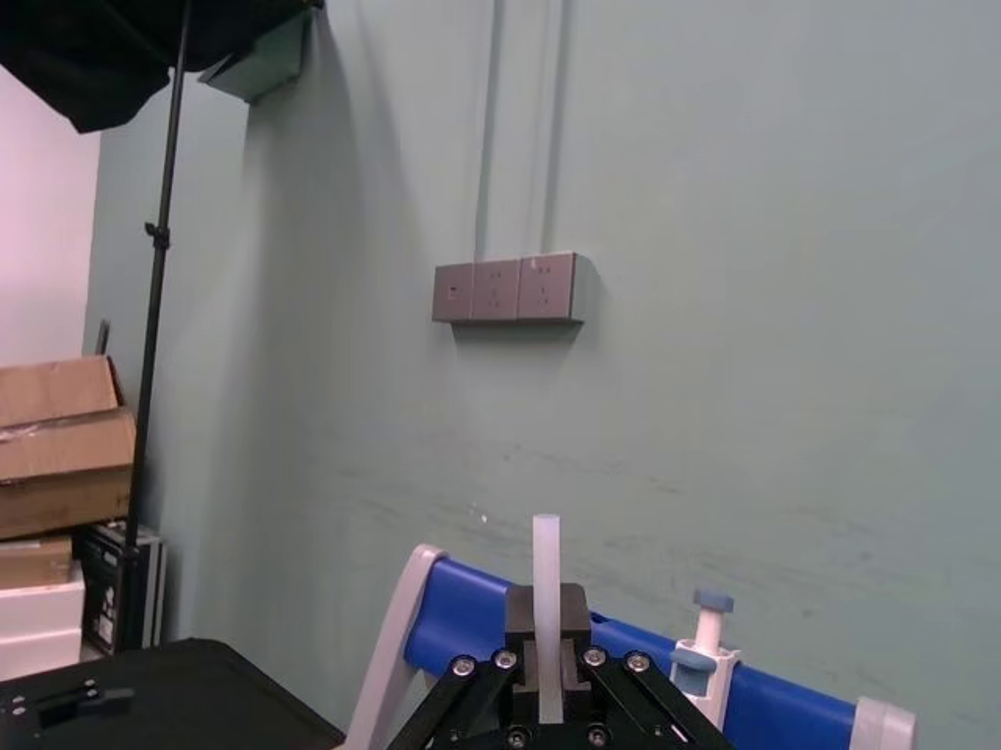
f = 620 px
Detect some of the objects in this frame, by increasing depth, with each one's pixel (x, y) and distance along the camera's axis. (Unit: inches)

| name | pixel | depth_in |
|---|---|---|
| blue bed headboard | [463, 607] | 15.4 |
| wall power socket | [548, 288] | 31.7 |
| black umbrella softbox | [96, 63] | 40.3 |
| white box | [24, 655] | 55.1 |
| white box | [53, 608] | 56.5 |
| cardboard box | [41, 561] | 57.7 |
| cardboard box | [68, 436] | 60.9 |

